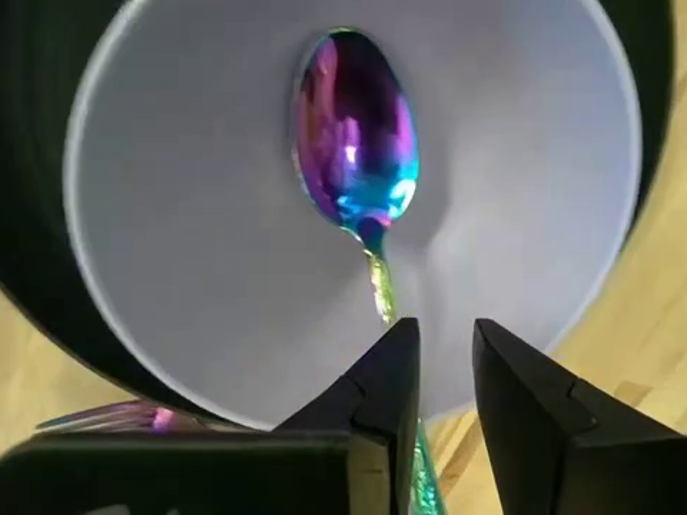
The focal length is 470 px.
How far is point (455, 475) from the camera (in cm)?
33.1
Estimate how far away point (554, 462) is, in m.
0.059
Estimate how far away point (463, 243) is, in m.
0.217
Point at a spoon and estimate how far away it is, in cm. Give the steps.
Position in the image: (358, 130)
Edges: (301, 177), (417, 177)
Apparent span = 417 - 301 = 116 px
True span ≈ 4.3 cm
Distance = focal length * true span / apparent span = 470 * 4.3 / 116 = 17.4 cm
